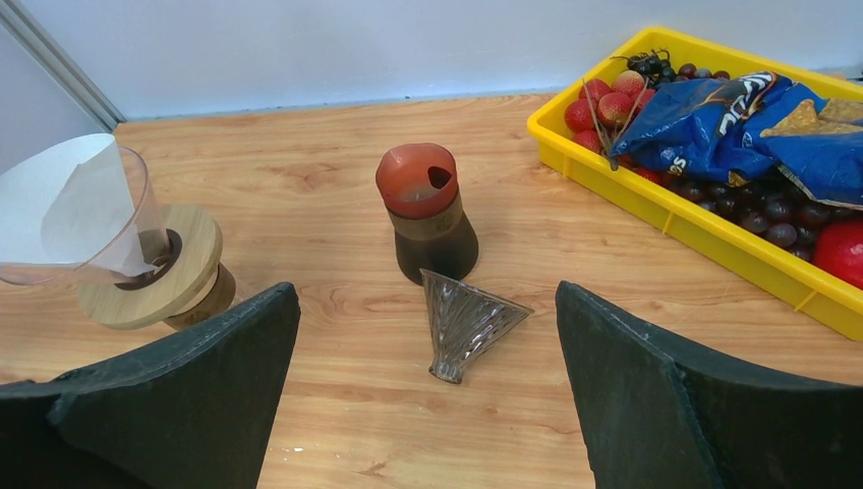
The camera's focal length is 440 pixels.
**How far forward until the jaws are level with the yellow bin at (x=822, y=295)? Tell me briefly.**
About 0.109 metres along the axis.

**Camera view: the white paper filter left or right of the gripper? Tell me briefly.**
Going by the photo, left.

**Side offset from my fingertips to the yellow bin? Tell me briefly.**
From here, 0.325 metres right.

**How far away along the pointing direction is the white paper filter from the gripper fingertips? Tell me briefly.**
0.124 metres in the pointing direction.

